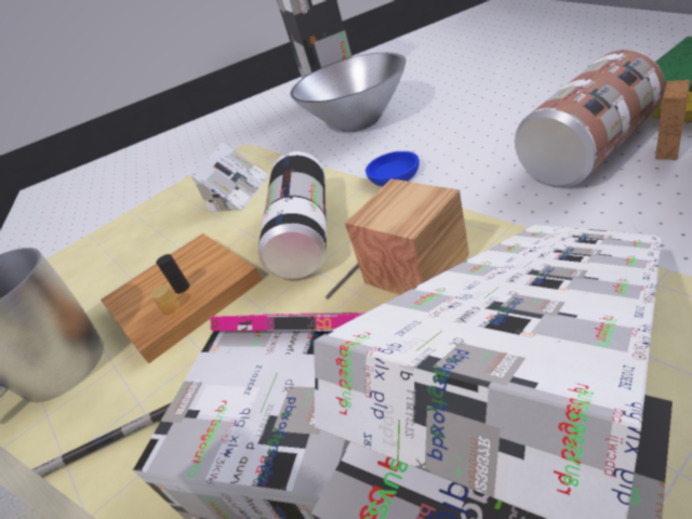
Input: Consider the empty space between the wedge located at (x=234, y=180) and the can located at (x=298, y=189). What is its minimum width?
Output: 2.0 inches
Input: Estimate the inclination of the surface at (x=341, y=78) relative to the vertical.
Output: 35°
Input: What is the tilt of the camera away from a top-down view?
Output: 54°
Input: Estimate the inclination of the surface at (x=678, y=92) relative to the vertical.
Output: 88°
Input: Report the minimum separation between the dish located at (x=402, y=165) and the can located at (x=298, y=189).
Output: 1.6 inches
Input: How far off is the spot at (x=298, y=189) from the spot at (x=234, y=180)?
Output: 6.0 inches
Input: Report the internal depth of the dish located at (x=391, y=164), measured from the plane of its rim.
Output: 0.3 inches
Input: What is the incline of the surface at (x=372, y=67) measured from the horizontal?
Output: 56°
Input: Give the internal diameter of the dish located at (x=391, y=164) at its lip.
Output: 1.9 inches
